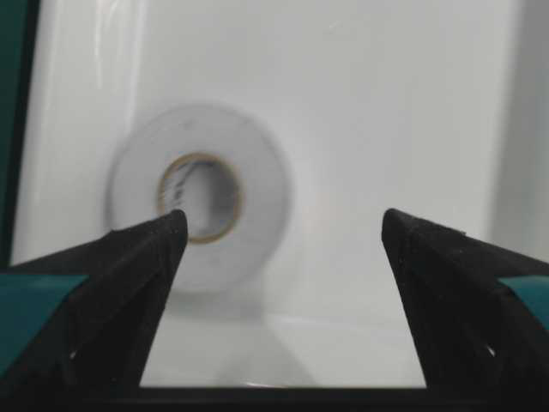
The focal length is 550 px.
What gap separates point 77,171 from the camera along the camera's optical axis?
23.3 centimetres

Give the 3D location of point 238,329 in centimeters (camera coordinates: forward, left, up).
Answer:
(23.3, 1.2, -5.4)

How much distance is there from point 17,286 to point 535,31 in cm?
20.6

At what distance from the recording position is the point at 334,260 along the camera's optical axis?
227 mm

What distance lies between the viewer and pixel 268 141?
0.21 meters

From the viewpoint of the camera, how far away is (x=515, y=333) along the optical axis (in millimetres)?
87

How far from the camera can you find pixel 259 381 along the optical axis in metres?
0.23

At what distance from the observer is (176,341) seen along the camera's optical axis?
0.24 m

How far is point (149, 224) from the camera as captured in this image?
0.481 ft

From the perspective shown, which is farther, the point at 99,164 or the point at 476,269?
the point at 99,164

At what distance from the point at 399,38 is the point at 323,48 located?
0.101 ft

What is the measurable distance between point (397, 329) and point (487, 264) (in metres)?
0.12

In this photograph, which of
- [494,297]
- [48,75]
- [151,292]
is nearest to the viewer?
[494,297]

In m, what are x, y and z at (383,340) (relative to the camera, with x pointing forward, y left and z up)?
(0.222, -0.048, -0.056)

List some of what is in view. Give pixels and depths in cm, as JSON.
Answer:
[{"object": "white tape roll", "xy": [199, 197], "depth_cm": 23.3}]

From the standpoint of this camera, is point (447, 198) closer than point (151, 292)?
No

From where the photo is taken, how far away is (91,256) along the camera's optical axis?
0.390 ft

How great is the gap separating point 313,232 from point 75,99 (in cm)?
11.3
